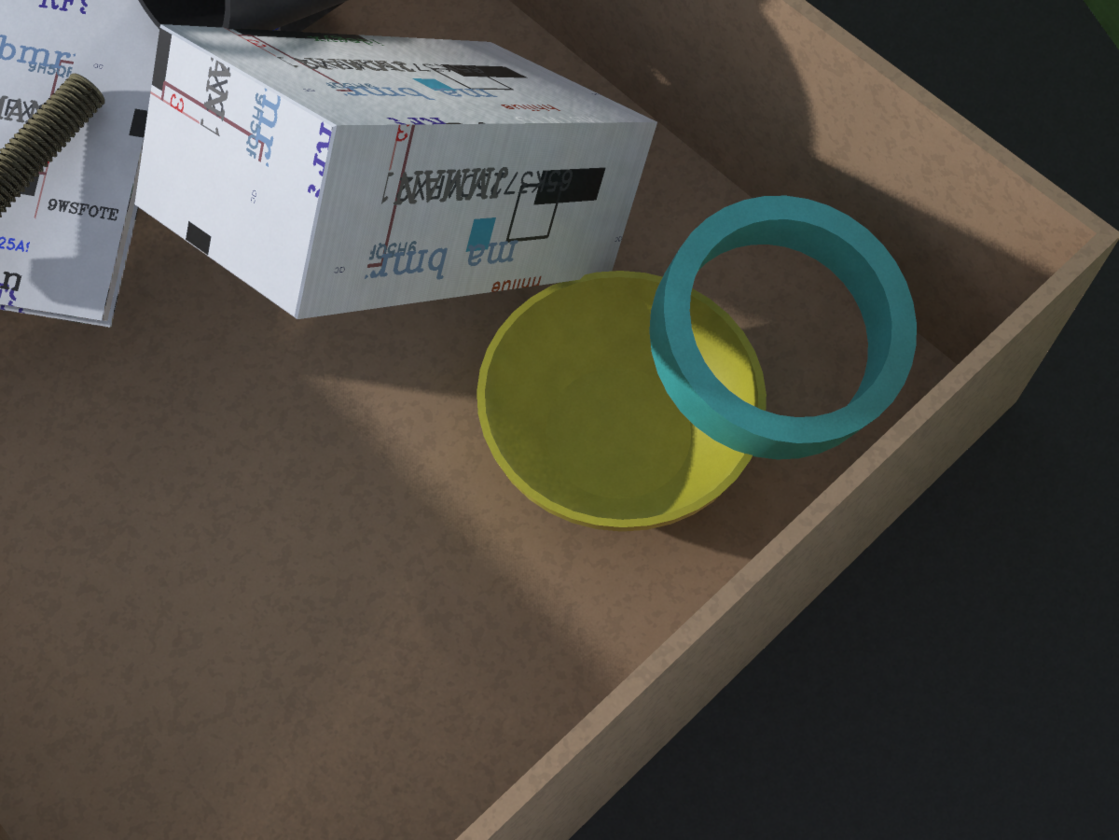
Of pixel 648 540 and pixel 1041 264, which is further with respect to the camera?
pixel 648 540

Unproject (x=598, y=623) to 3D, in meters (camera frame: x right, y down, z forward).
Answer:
(0.015, 0.076, 0.521)

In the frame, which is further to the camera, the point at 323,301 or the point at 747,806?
the point at 747,806

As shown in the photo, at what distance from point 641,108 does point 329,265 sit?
0.781ft

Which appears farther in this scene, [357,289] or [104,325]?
[104,325]

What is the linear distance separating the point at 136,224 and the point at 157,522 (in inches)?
5.59

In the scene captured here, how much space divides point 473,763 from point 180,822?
0.343 ft

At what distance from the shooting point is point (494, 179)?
479 millimetres

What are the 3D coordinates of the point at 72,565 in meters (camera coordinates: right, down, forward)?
(-0.187, 0.056, 0.531)

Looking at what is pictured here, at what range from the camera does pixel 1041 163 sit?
619 millimetres

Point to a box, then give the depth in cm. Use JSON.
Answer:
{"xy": [383, 165], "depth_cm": 43.6}

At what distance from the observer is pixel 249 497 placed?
54.4 centimetres

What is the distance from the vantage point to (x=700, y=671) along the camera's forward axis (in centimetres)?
44.3

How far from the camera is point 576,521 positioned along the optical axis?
50.2 centimetres

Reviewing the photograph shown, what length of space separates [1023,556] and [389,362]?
26.3 cm

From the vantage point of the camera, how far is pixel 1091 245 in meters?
0.456

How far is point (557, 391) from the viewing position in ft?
1.835

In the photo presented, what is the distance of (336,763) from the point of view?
497mm

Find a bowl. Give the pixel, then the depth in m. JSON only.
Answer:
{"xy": [608, 405], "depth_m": 0.557}
